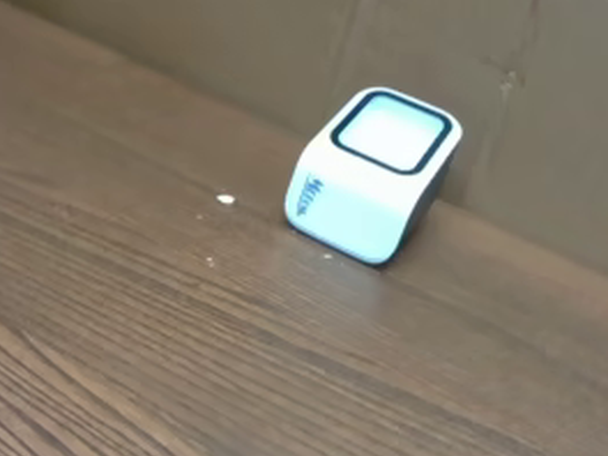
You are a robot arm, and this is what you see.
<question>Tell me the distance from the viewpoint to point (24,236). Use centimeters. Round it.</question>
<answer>Somewhere near 45 centimeters.</answer>
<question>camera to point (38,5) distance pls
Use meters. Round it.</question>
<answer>0.84 meters or so.</answer>
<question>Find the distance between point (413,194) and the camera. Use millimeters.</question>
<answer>Looks like 502 millimeters.</answer>
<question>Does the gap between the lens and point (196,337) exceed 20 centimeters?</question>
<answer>Yes</answer>
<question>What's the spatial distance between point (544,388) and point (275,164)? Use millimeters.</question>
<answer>They're about 289 millimeters apart.</answer>
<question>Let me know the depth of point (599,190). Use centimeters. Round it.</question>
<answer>Approximately 60 centimeters.</answer>
